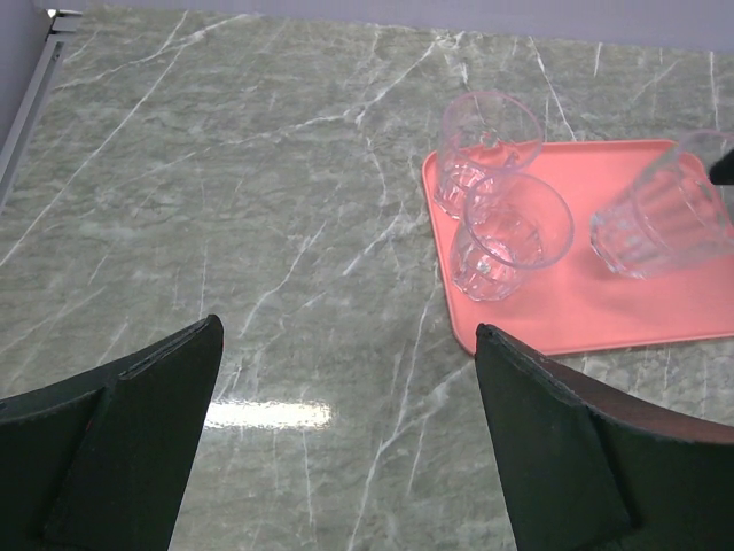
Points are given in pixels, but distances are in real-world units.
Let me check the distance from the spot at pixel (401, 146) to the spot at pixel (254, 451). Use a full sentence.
Measured in 3D, the distance from the spot at pixel (401, 146) to the spot at pixel (254, 451) is 323 mm.
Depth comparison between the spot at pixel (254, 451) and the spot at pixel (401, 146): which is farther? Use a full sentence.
Between the spot at pixel (254, 451) and the spot at pixel (401, 146), the one lying at greater depth is the spot at pixel (401, 146).
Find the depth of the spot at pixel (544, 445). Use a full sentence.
The range from the camera to the spot at pixel (544, 445) is 91 mm.
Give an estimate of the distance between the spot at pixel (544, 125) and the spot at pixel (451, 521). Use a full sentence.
The spot at pixel (544, 125) and the spot at pixel (451, 521) sit about 411 mm from each other.
